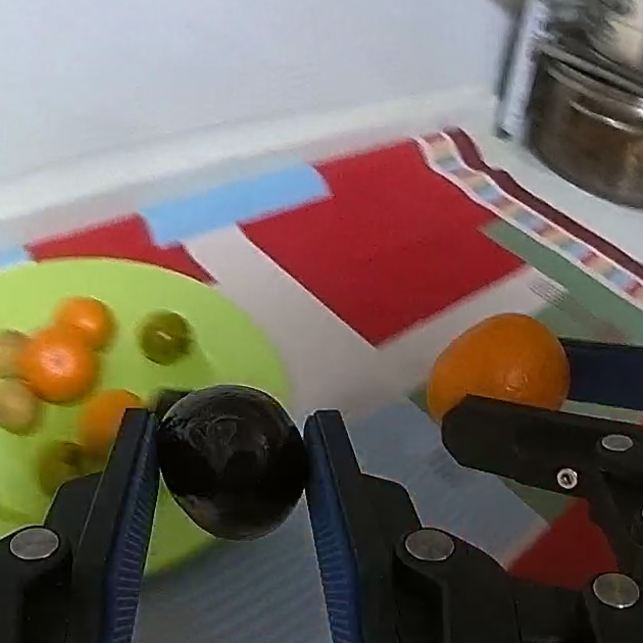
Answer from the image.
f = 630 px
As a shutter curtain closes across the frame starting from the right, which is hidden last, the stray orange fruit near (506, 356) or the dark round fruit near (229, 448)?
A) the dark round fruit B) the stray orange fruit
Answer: A) the dark round fruit
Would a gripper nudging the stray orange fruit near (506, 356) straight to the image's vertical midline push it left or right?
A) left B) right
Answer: A) left
